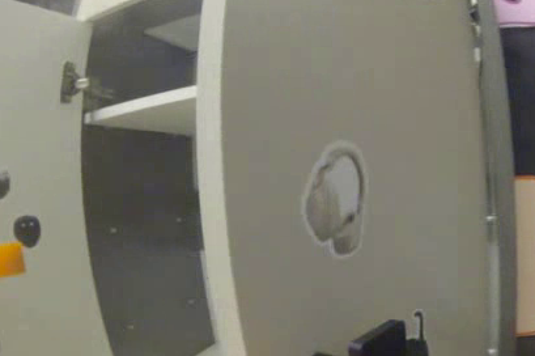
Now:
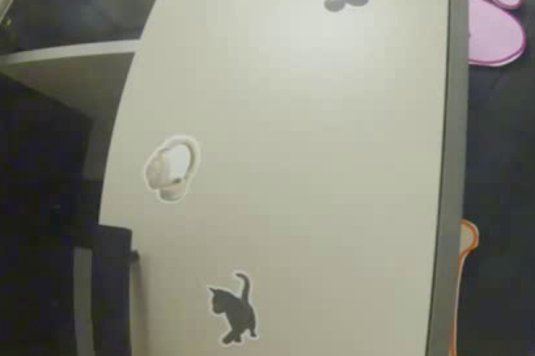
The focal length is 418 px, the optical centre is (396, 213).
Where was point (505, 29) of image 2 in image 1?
out of view
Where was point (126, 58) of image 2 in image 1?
[206, 92]
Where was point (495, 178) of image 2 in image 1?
out of view
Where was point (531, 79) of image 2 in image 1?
out of view
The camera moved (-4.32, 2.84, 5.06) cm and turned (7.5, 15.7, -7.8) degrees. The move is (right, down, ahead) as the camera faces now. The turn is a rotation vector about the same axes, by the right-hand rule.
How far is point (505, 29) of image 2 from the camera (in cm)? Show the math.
Same point in image 1: out of view, so can't triangulate
Depth ~ 63.3 cm
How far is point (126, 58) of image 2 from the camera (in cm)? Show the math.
Same point in image 1: (206, 92)
Lens distortion: too large to triangulate
Depth ~ 29.8 cm
